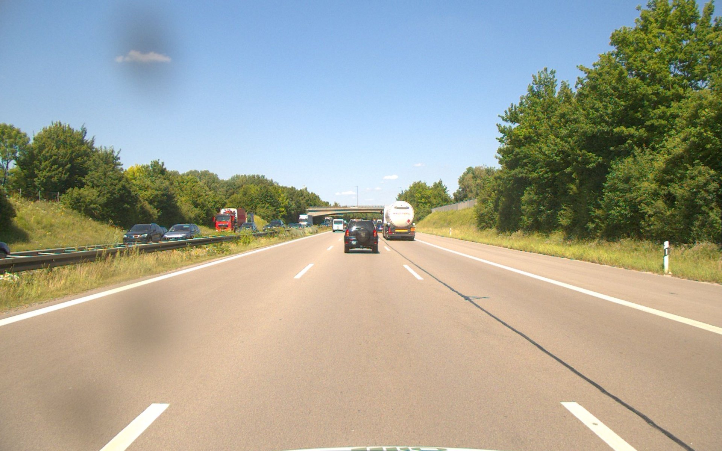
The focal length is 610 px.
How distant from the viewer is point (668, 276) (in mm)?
18310

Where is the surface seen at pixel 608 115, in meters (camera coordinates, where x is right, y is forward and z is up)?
(13.32, 33.53, 5.59)

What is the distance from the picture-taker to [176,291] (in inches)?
528

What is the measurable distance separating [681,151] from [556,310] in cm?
1863

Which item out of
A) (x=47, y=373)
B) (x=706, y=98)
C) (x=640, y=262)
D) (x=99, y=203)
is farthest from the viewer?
(x=99, y=203)

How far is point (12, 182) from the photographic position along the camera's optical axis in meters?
69.6

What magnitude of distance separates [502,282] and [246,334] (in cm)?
954

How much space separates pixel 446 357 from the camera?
7.05 m

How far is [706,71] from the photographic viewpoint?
95.9 ft

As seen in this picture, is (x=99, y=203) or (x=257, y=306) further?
(x=99, y=203)

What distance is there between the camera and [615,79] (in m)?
31.1

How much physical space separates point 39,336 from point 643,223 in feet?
92.2

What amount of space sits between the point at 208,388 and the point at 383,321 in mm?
4151

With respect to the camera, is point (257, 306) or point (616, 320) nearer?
point (616, 320)

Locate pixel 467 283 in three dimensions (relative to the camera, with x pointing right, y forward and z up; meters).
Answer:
(2.63, 15.86, -1.53)

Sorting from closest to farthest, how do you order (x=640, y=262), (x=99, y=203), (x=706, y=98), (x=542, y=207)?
(x=640, y=262), (x=706, y=98), (x=542, y=207), (x=99, y=203)

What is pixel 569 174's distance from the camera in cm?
4087

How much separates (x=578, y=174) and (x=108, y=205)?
5876 centimetres

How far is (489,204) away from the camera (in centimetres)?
6516

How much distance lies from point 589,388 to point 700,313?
241 inches

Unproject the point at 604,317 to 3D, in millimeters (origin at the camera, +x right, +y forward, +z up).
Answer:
(3977, 10142, -1519)

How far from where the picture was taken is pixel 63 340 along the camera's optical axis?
7.76 meters

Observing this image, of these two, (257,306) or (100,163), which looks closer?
(257,306)
